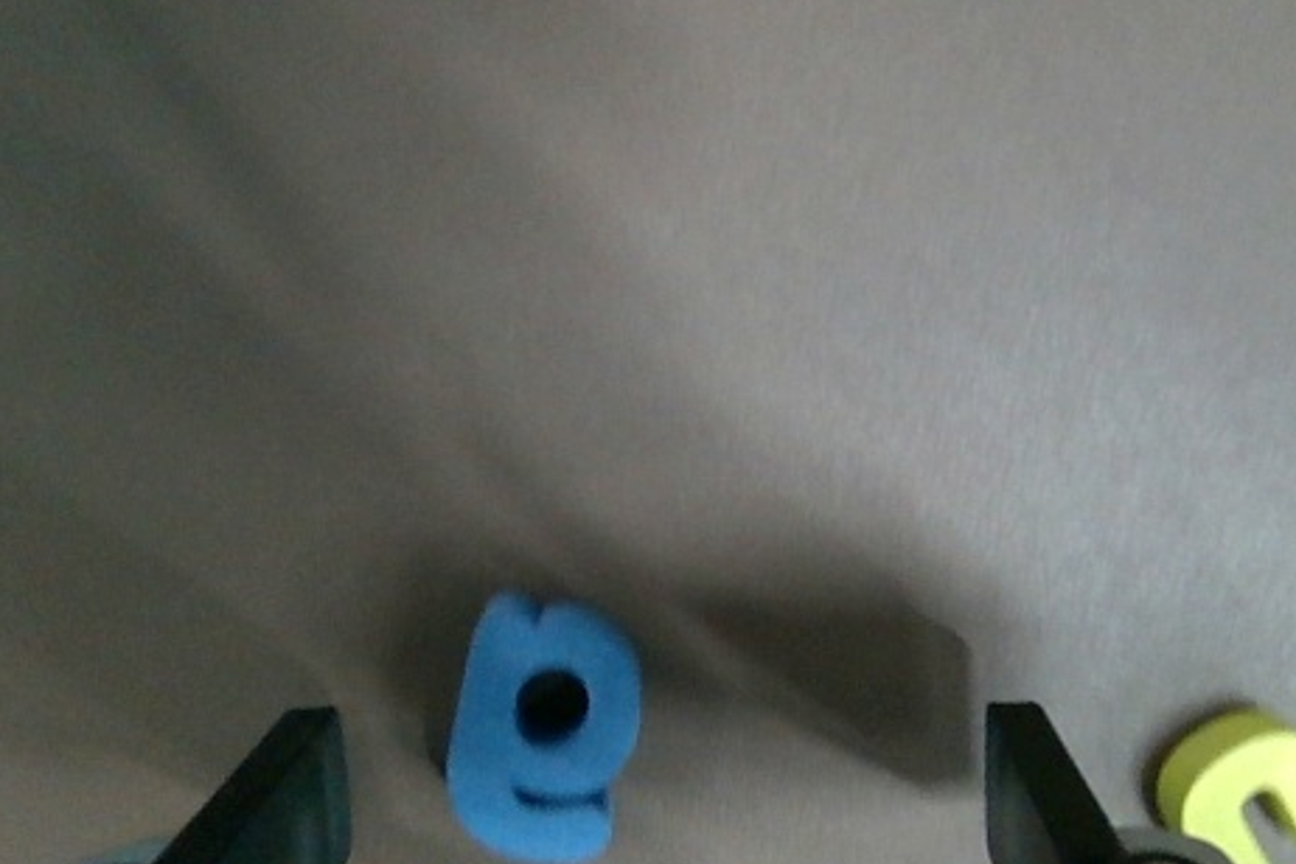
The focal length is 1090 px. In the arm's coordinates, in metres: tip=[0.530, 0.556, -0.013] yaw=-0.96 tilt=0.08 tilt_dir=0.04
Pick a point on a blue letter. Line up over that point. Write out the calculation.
Blue letter: pixel (542, 725)
Where the gripper would land: (666, 719)
Error right in the image ≈ -0.017 m
Error up in the image ≈ 0.006 m
Image right, in the arm's axes = (cos(yaw), sin(yaw)) = (cos(-0.96), sin(-0.96)) = (0.574, -0.819)
Image up, in the arm's axes = (-sin(yaw), cos(yaw)) = (0.819, 0.574)
Move = error right × image right + error up × image up = -0.017 × (0.574, -0.819) + 0.006 × (0.819, 0.574) = (-0.005, 0.017) m
Goal = tip + move = (0.530, 0.556) + (-0.005, 0.017) = (0.525, 0.573) m
Length of the move = √((-0.005)² + 0.017²) = 0.018 m
Already lined up (within 0.02 m)? 0.018 < 0.02, so yes
